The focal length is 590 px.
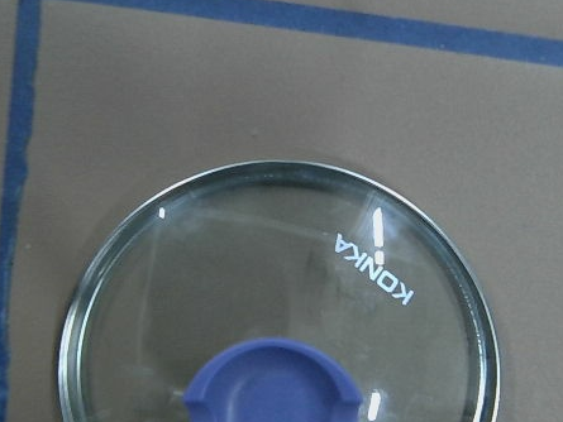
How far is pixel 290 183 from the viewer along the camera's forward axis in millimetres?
230

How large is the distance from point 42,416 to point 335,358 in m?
0.123

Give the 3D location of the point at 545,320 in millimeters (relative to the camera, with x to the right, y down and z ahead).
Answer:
(106, 44, 232)

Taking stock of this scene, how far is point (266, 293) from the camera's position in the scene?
0.234 meters

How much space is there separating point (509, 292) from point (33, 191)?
193 millimetres

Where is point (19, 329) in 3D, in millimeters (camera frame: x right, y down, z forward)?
(-106, 48, 239)

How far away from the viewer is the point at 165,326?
23.6 centimetres

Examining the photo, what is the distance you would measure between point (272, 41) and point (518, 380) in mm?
167

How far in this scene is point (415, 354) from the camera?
0.233 meters

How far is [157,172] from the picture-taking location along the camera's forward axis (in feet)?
0.767

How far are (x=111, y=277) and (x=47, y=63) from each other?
8.7 cm

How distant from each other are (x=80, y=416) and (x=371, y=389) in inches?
4.62

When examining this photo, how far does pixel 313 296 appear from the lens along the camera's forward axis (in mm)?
233

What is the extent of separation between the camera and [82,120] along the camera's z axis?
0.767 feet

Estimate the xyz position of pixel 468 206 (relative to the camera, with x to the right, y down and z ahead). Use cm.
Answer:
(7.4, -0.2, 23.0)

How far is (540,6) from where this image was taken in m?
0.225

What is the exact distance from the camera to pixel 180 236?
23.4cm

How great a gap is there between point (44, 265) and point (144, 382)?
0.202 feet
